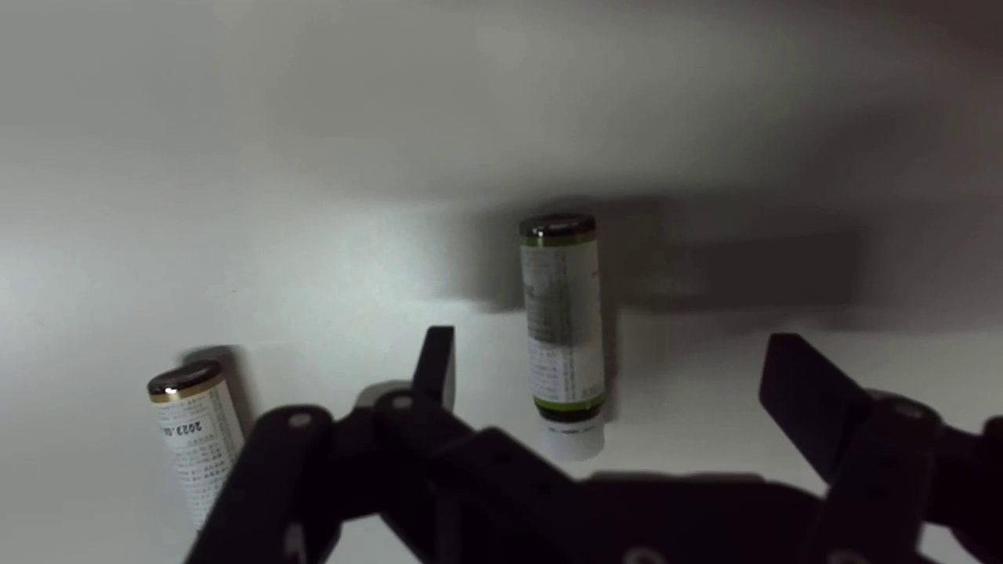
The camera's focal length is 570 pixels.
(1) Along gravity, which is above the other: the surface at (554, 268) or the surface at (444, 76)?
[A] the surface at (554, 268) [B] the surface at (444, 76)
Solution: [A]
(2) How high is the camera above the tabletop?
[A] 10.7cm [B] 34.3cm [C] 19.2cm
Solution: [C]
